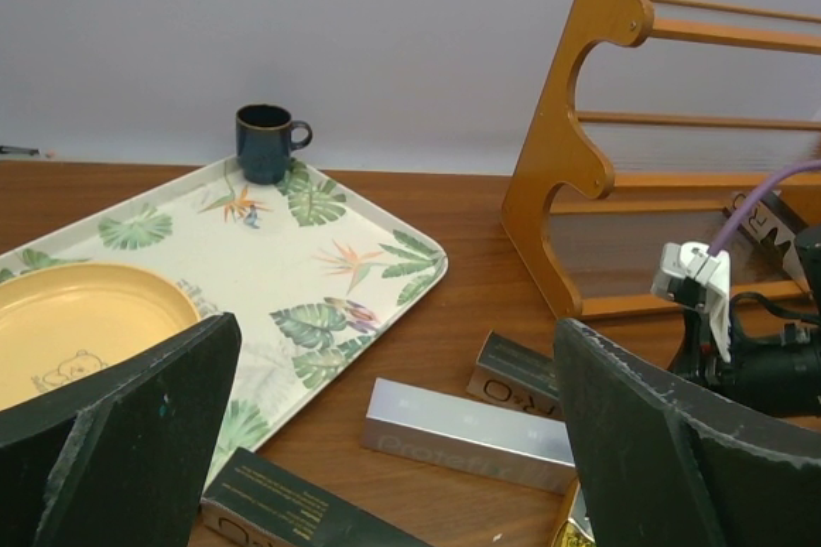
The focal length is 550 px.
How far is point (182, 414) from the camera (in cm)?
11.3
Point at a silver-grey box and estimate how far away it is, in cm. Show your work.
Position in the image: (417, 424)
Edge pixels: (464, 471), (480, 403)
Apparent size = √((480 - 464)² + (471 - 403)²) = 70 px
Actual size ≈ 5.5 cm
Depth = focal length · actual size / apparent size = 550 · 5.5 / 70 = 43.2 cm
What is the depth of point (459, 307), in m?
0.577
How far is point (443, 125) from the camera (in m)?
0.752
